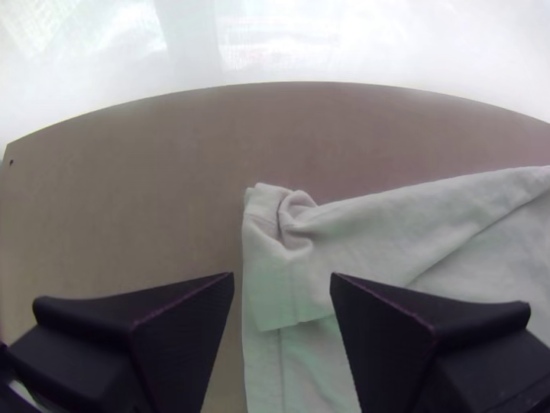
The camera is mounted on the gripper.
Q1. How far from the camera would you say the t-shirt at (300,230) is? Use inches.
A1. 5.4 in

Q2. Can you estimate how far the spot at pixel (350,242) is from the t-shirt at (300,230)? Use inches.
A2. 1.2 in

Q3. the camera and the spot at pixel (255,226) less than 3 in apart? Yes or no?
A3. No

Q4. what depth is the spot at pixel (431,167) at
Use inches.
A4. 6.9 in

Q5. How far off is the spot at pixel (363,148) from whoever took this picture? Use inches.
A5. 6.9 in

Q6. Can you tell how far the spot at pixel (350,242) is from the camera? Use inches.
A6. 5.6 in

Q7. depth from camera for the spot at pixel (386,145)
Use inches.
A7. 7.0 in

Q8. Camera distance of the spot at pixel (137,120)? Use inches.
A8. 6.8 in

